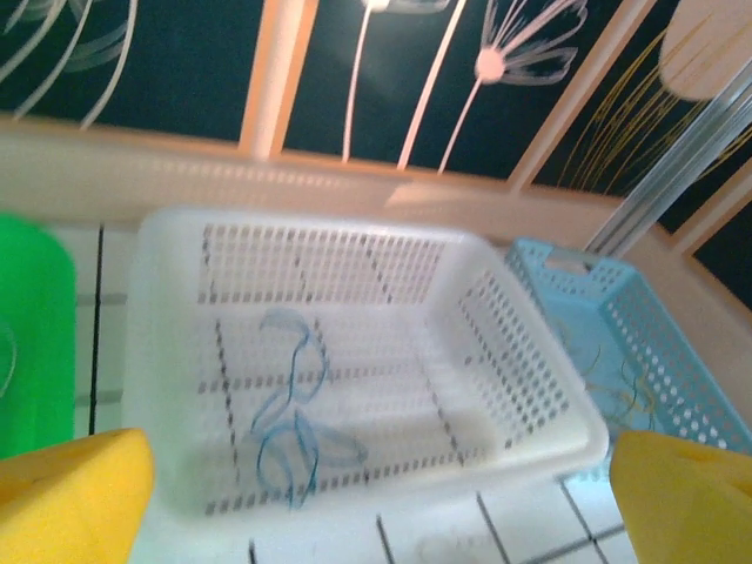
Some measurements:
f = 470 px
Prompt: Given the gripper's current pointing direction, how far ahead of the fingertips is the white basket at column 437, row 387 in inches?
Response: 12.3

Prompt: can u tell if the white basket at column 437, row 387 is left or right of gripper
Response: right

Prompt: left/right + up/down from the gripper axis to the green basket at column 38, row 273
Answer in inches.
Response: 9.3 to the left, 2.5 down

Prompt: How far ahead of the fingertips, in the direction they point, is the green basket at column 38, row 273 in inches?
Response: 8.7

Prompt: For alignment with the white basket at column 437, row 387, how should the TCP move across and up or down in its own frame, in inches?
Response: 2.5 to the right, 9.2 down

